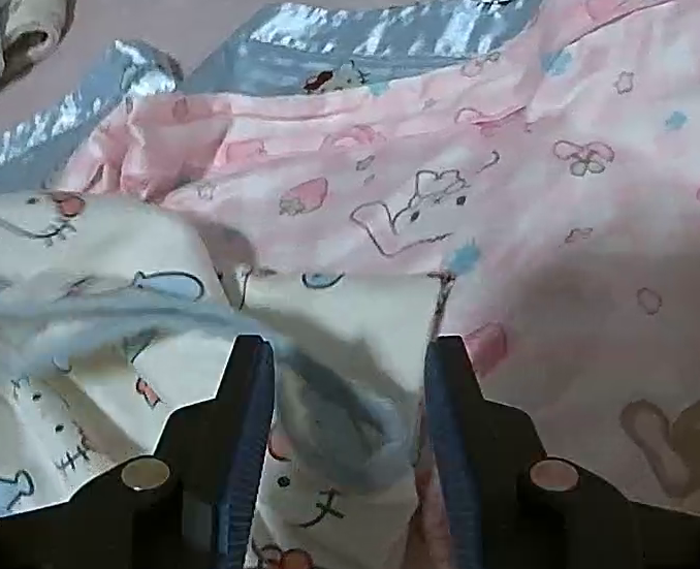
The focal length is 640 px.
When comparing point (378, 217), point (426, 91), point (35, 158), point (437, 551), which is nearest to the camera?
point (437, 551)

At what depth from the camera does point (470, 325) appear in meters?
0.169

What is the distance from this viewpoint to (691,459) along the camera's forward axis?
0.433ft

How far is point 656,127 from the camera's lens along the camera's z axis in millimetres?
181

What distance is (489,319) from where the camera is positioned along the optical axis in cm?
16.8

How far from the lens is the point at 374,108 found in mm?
260

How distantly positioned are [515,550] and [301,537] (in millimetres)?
83

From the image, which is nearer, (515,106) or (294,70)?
(515,106)

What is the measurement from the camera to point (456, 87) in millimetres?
248

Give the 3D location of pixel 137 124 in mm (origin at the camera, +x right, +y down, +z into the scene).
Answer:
(-88, -64, 245)

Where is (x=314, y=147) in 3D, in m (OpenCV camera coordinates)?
(-0.015, -0.057, 0.259)

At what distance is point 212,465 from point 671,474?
109 millimetres

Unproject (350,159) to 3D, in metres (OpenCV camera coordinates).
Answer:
(0.000, -0.049, 0.248)

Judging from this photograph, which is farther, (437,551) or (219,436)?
(437,551)

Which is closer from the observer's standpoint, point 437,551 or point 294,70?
point 437,551

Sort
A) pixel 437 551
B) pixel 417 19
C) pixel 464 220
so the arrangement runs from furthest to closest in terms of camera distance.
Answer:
pixel 417 19 → pixel 464 220 → pixel 437 551

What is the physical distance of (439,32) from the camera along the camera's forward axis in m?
0.269

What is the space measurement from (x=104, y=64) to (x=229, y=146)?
148 millimetres

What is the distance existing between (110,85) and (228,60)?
0.088 m

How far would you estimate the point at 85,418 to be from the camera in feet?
0.537

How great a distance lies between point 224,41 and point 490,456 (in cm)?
28.8

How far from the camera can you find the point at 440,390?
104 mm

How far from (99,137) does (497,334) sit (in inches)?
7.29
